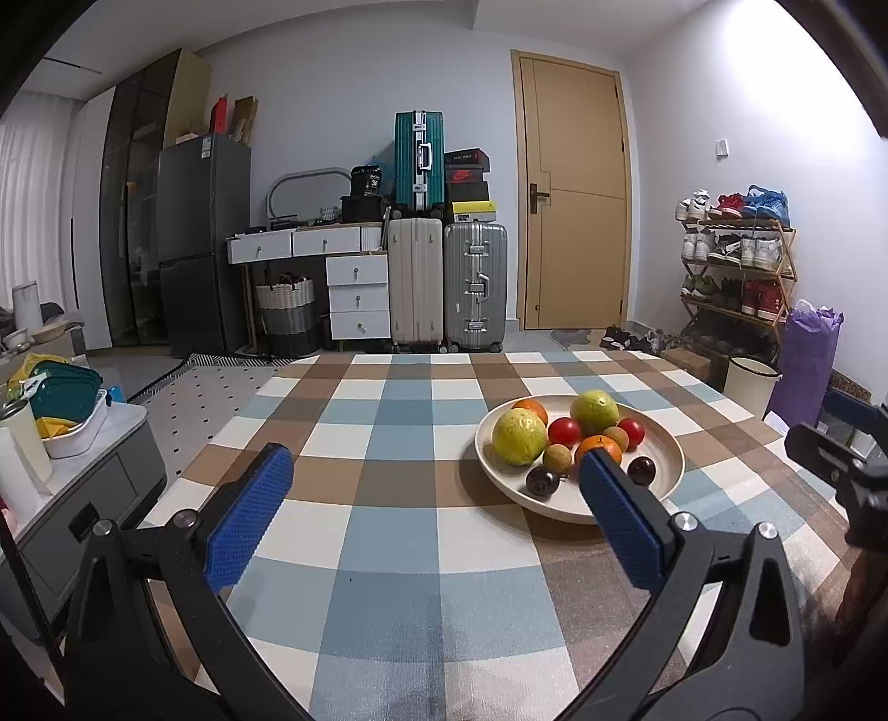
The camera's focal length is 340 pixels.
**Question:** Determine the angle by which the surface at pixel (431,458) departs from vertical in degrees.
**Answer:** 90°

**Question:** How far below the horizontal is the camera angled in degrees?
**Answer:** 19°

